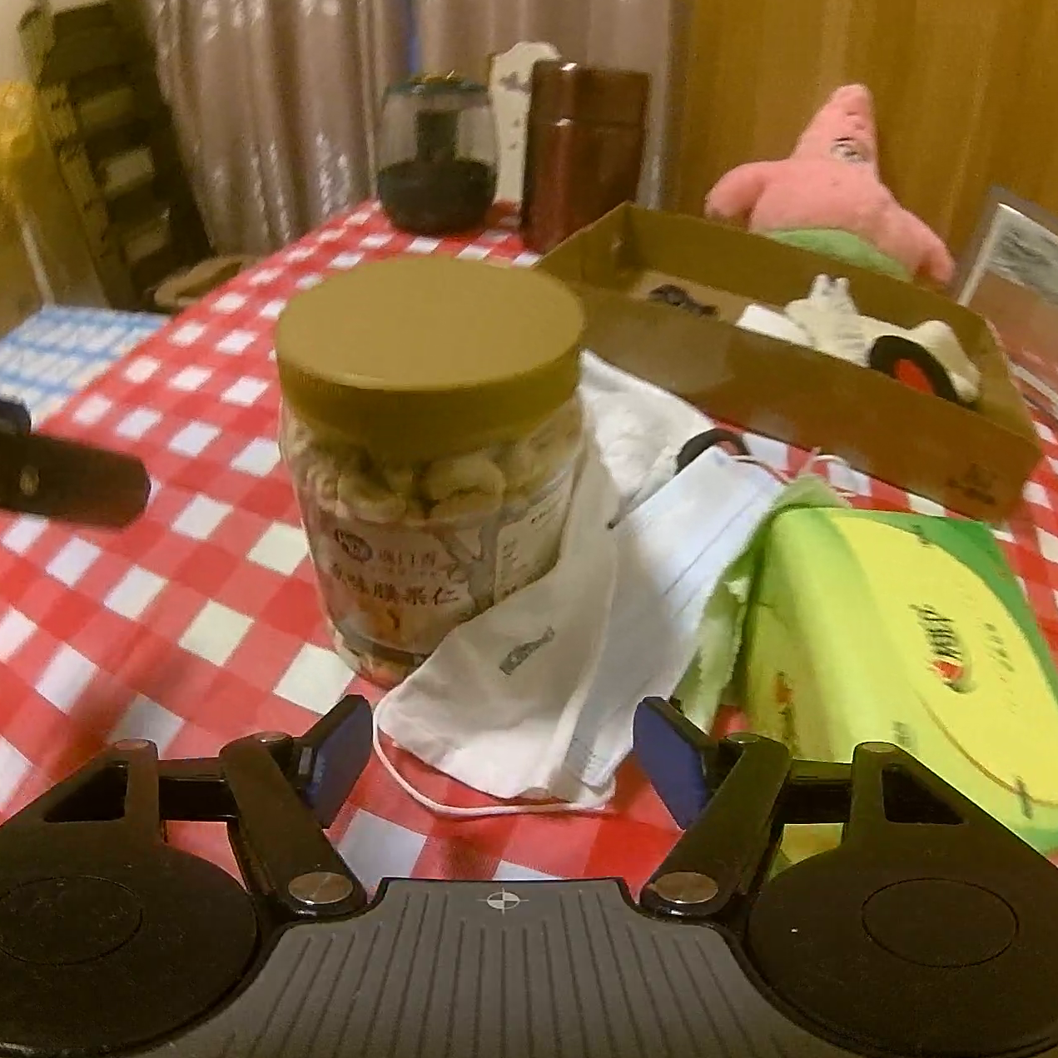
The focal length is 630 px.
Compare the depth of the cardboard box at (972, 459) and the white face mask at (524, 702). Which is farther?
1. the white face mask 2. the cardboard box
2

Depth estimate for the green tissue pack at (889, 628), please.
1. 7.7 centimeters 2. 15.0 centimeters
2

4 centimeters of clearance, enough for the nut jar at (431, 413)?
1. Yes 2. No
2

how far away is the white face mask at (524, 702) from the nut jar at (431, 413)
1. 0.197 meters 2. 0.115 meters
2

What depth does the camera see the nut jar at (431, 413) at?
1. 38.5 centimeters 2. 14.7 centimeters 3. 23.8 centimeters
2

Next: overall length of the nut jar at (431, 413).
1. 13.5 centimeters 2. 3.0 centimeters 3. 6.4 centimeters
1

